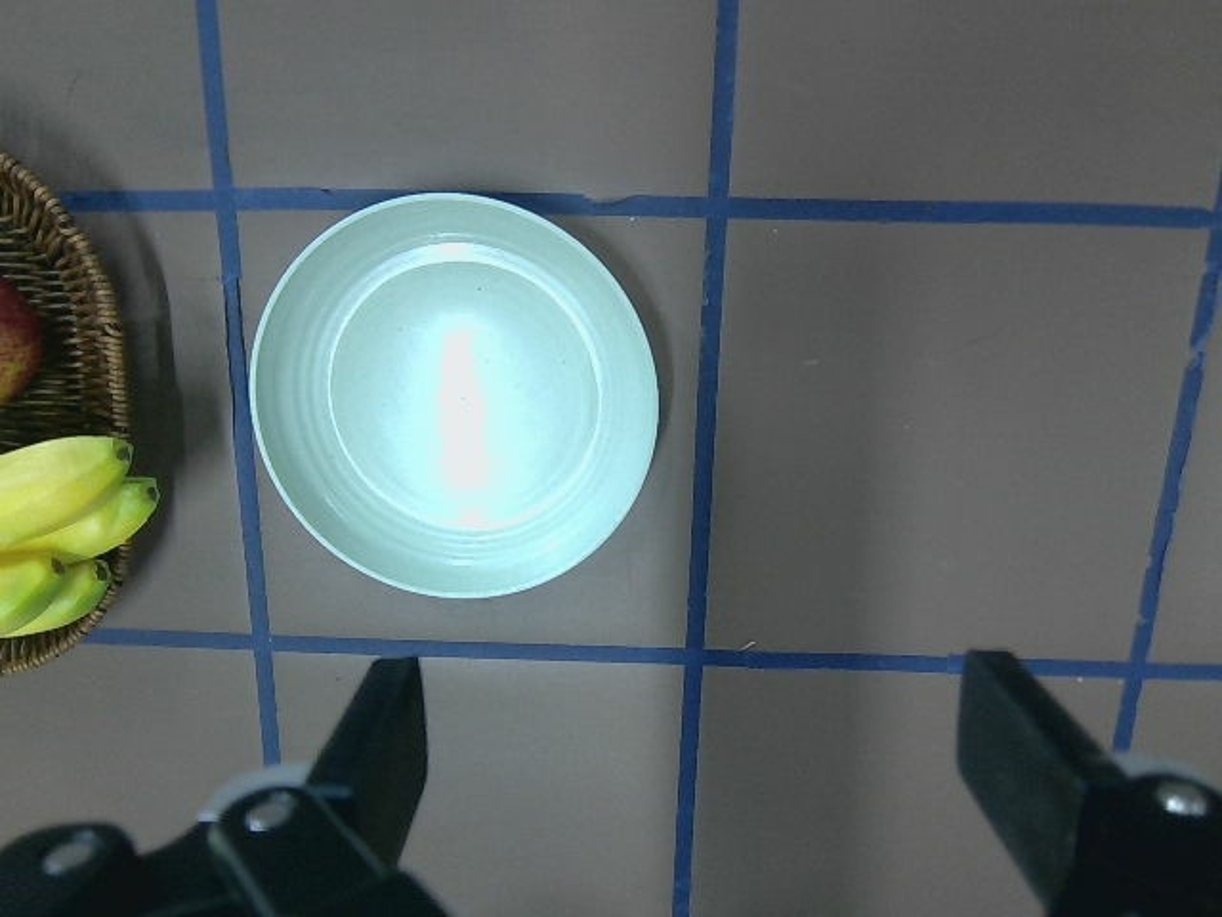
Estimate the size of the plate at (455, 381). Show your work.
Actual span ~ 19.7 cm
Opposite edges: (251, 395), (657, 395)
Span in the image = 657 - 251 = 406 px
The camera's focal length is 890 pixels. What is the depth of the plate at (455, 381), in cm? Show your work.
Distance = focal length * actual span / span in the image = 890 * 19.7 / 406 = 43.2 cm
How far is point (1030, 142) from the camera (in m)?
0.414
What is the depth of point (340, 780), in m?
0.109
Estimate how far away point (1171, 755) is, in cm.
49.7
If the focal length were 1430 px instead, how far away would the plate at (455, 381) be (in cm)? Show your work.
Distance = focal length * actual span / span in the image = 1430 * 19.7 / 406 = 69.4 cm
